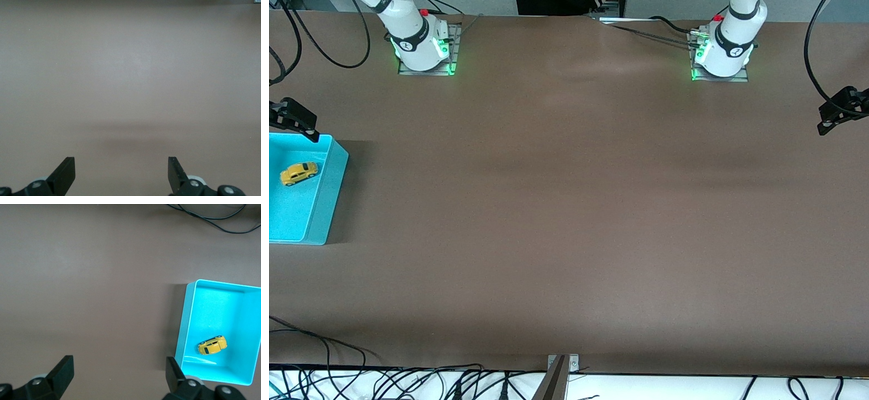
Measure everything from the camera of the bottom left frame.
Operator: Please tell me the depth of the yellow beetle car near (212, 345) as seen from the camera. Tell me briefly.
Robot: From the viewpoint of this photo, the yellow beetle car near (212, 345) is 56.8 cm away.
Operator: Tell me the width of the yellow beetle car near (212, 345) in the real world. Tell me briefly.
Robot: Edge to edge, the yellow beetle car near (212, 345) spans 4.9 cm.
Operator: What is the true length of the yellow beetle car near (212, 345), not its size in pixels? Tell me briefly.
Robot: The longest measurement of the yellow beetle car near (212, 345) is around 10.4 cm.
